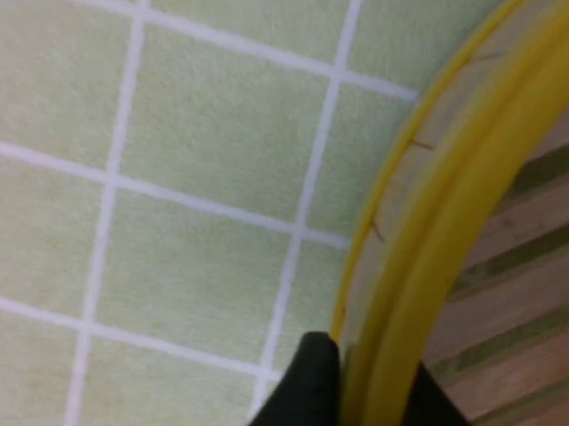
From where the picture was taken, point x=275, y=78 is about 160 millimeters away.
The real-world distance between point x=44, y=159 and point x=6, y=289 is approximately 36 millimeters.
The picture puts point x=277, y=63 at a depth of 159 millimeters.
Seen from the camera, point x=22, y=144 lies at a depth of 169 millimeters.
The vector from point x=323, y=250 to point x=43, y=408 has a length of 88 millimeters.
